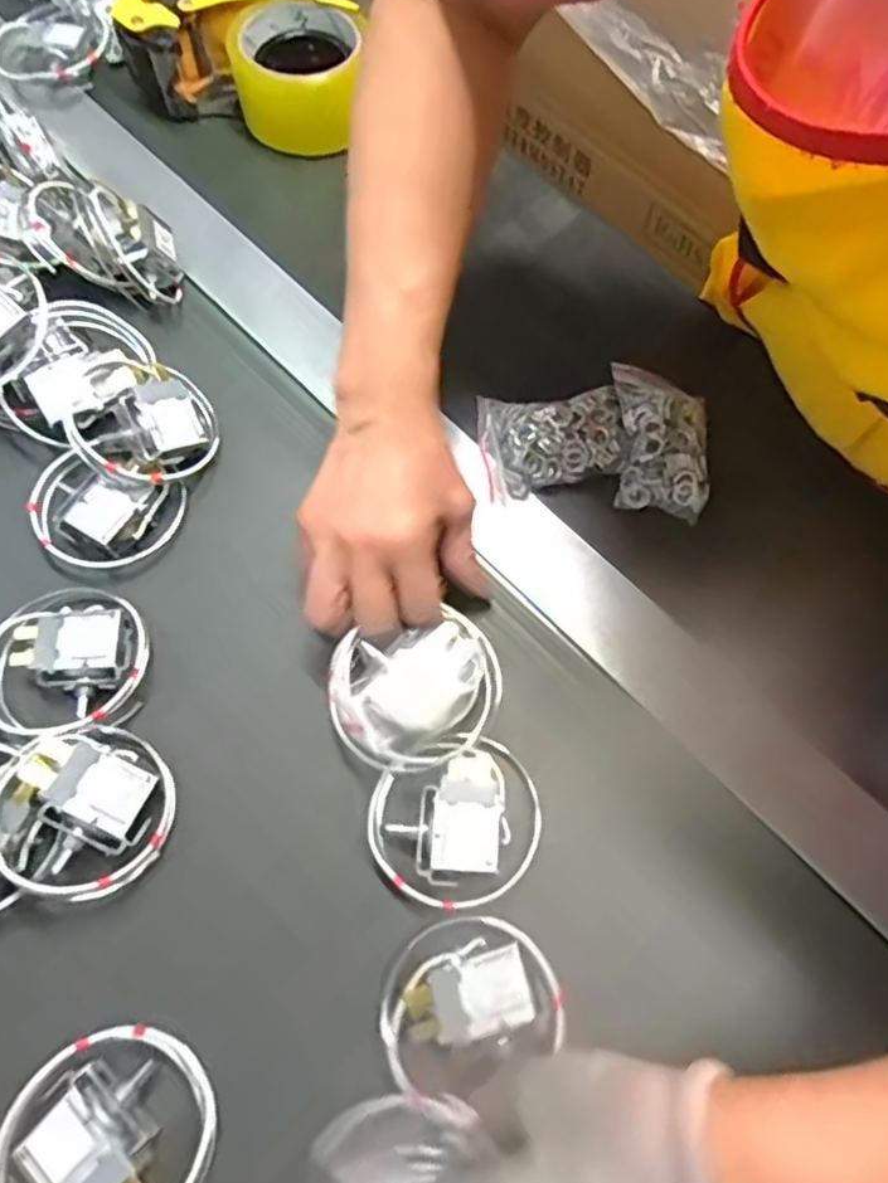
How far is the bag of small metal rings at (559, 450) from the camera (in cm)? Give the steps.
Edge pixels: (477, 438), (624, 438)
True size ≈ 8.7 cm
Apparent size = 624 − 477 = 147 px
Focal length ≈ 780 px
Depth = focal length × true size ÷ apparent size = 780 × 8.7 ÷ 147 = 46.2 cm
